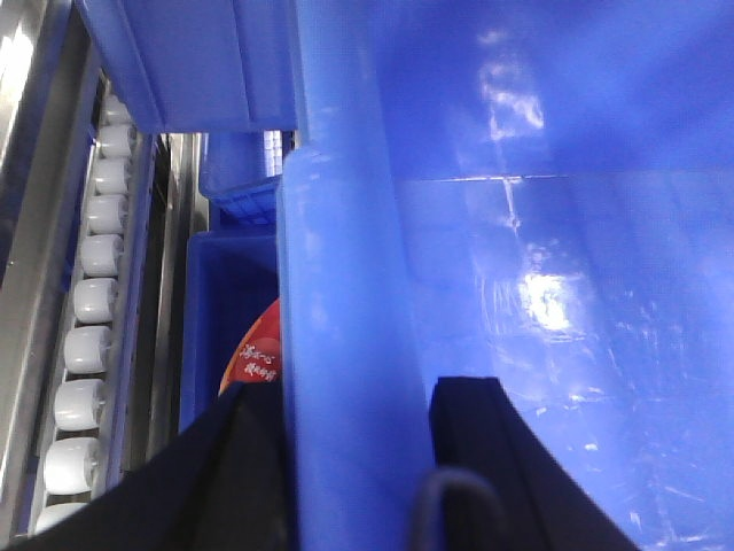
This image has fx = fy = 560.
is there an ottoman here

No

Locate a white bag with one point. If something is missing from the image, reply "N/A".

N/A

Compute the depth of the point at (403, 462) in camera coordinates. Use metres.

Roughly 0.093 m

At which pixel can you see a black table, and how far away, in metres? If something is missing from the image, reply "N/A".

N/A

